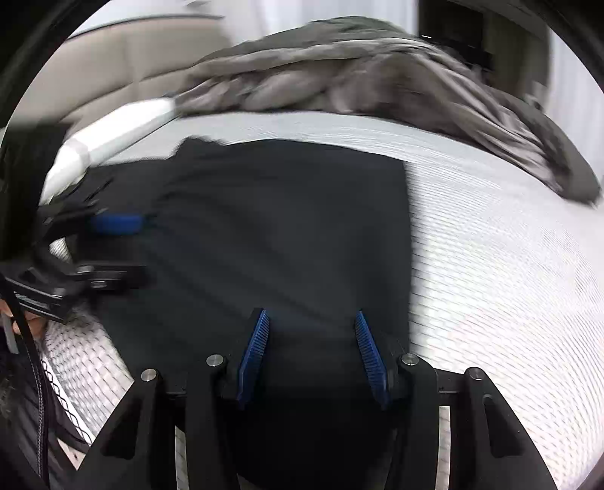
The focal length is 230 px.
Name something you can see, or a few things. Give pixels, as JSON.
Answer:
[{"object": "pants", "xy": [283, 225]}]

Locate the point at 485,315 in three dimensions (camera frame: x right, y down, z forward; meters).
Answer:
(0.129, 0.043, 0.129)

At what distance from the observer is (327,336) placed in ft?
0.416

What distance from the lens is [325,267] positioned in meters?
0.160

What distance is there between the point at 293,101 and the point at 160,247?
59.2cm

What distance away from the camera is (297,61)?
44.8 centimetres

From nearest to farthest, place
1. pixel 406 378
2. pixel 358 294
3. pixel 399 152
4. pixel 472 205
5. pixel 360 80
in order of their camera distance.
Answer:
pixel 406 378
pixel 358 294
pixel 472 205
pixel 399 152
pixel 360 80

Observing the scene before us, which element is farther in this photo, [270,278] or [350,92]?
[350,92]

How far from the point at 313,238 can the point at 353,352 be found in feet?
0.298

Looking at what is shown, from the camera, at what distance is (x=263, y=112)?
559 millimetres

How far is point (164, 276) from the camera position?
0.155 m

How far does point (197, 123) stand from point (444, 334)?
0.763 m

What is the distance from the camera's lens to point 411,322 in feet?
0.432

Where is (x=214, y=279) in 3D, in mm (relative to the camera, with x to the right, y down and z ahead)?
(-67, 16, 154)

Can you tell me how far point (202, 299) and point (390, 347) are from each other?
0.396ft

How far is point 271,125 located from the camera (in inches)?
18.25

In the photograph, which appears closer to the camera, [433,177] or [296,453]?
[296,453]

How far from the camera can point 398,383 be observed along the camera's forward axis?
0.066 metres
